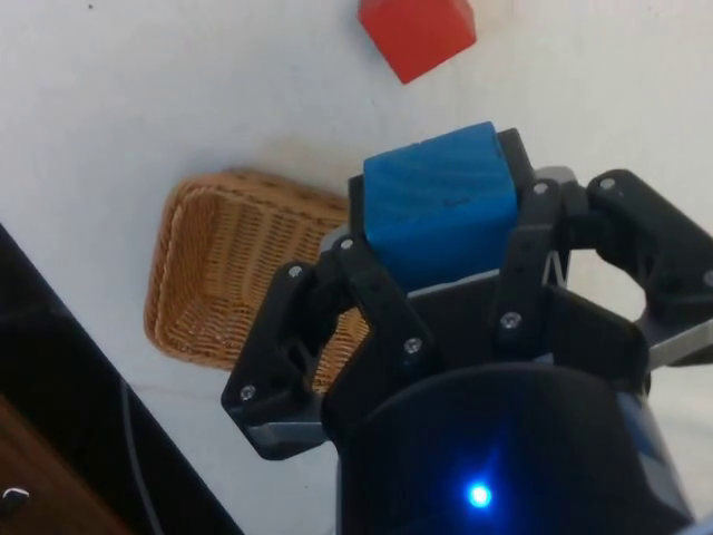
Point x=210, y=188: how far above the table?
62 mm.
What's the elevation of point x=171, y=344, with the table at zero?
63 mm.
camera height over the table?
421 mm.
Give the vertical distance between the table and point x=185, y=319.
42 mm.
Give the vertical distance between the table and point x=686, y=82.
0 mm.
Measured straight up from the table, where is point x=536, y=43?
0 mm.
